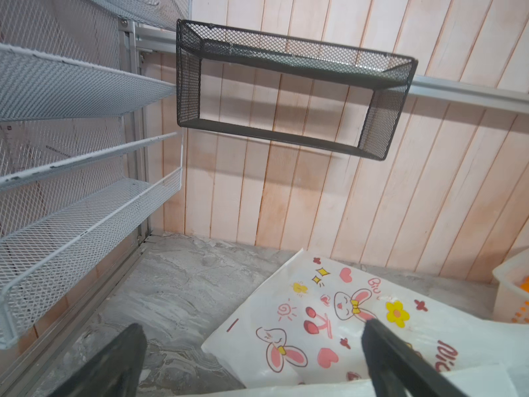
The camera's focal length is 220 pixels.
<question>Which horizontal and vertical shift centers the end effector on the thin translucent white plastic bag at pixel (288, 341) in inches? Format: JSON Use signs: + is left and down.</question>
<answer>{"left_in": -1.9, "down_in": 8.8}</answer>
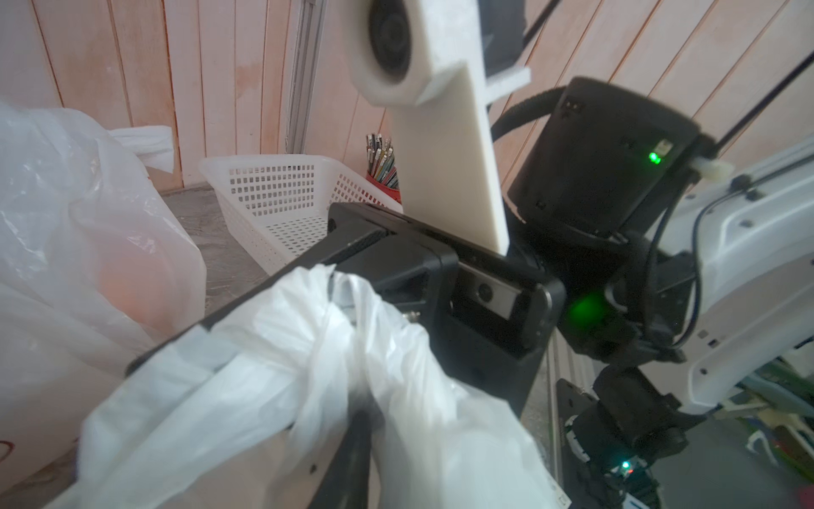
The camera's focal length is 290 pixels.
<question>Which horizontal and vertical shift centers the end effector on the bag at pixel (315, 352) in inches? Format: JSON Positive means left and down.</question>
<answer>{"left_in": 0.8, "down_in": -1.6}</answer>
